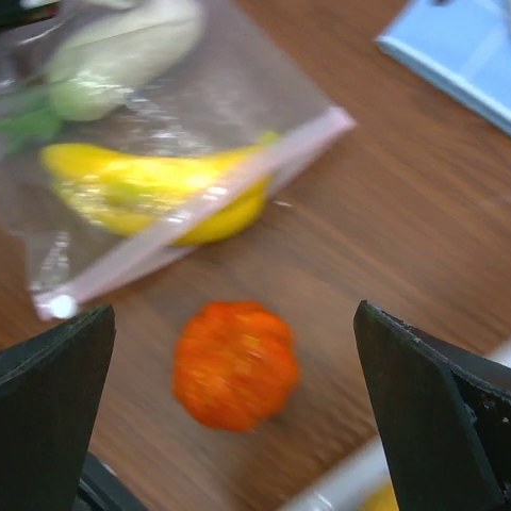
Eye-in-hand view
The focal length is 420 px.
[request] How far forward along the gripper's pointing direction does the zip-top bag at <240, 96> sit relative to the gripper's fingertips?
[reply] 23.2 cm
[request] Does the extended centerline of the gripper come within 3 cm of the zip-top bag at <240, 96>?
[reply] no
